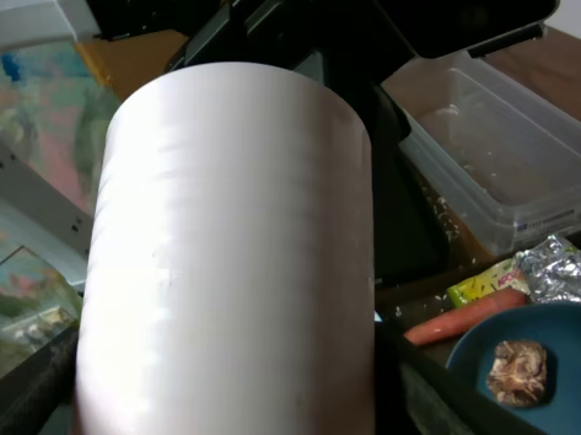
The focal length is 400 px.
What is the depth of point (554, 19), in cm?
68.3
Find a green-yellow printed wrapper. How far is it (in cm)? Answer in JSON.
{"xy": [475, 288], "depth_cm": 43.4}
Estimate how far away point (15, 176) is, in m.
0.361
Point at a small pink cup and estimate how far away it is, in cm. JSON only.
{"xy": [225, 239], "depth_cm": 7.2}
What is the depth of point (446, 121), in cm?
63.2
